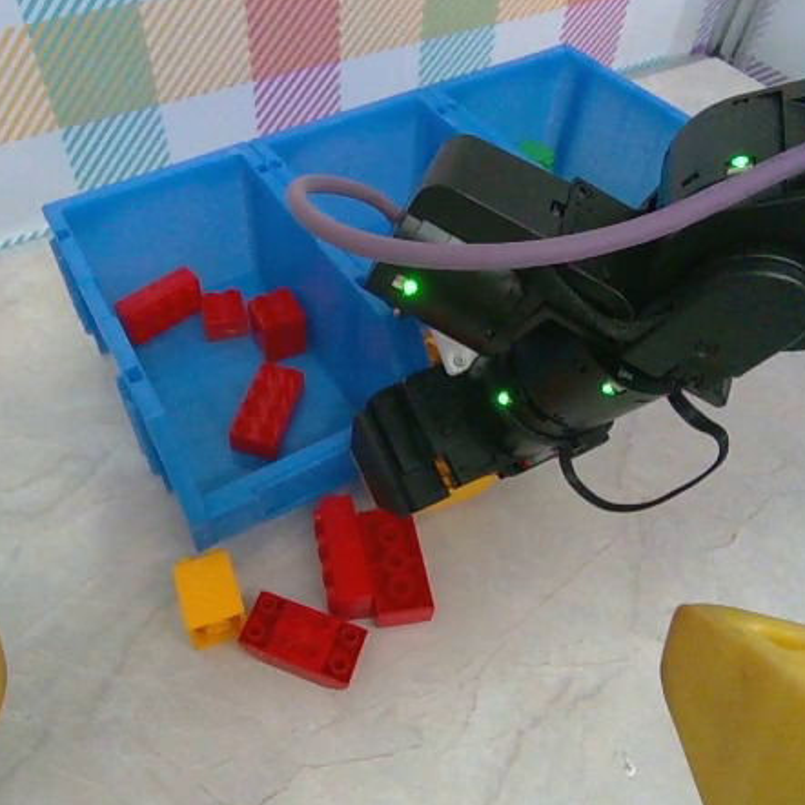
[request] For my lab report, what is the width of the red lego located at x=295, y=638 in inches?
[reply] 1.3 inches
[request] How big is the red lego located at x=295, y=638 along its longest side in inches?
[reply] 2.5 inches
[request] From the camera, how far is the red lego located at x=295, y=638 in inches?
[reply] 15.0 inches
